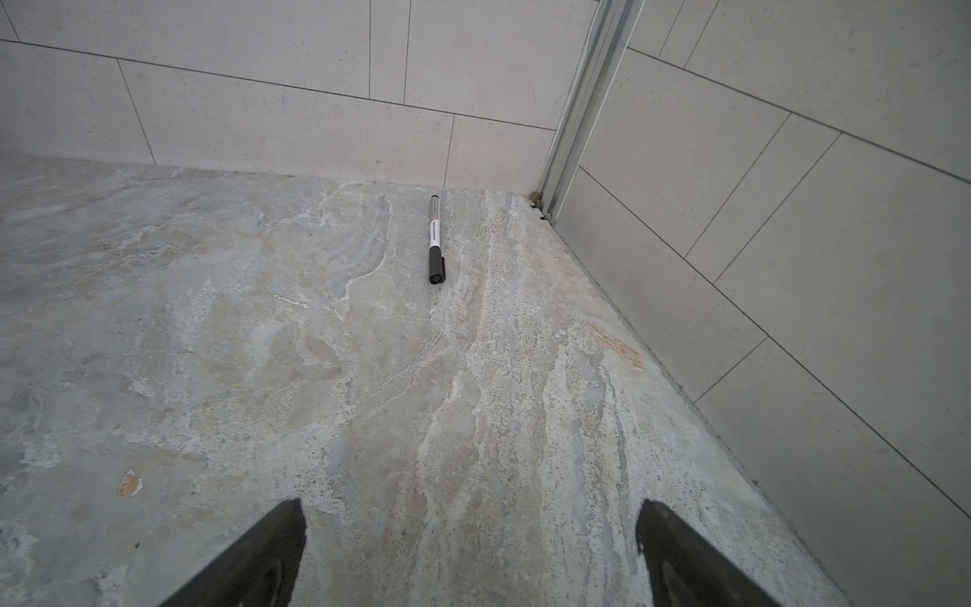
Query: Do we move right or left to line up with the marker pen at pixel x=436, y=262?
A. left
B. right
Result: A
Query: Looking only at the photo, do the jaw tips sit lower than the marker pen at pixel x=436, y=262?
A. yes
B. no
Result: A
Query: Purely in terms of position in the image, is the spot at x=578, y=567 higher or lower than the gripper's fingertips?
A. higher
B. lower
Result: B
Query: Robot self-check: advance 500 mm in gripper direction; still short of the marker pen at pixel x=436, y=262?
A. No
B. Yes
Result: A
